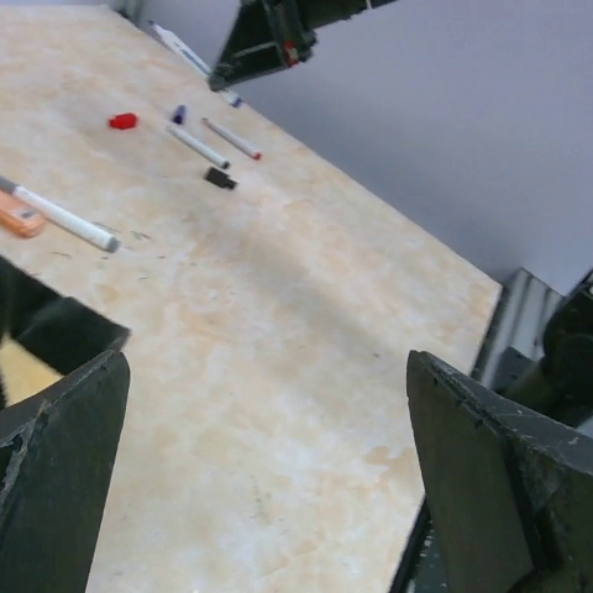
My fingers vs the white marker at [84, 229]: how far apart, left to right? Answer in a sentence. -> To be in line with the white marker at [84, 229], the fingertips should slide 146 millimetres left.
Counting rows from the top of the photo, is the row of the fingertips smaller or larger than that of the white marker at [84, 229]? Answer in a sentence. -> The row number is larger for the fingertips.
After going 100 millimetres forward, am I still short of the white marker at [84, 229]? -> Yes
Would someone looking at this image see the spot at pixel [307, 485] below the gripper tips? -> Yes.
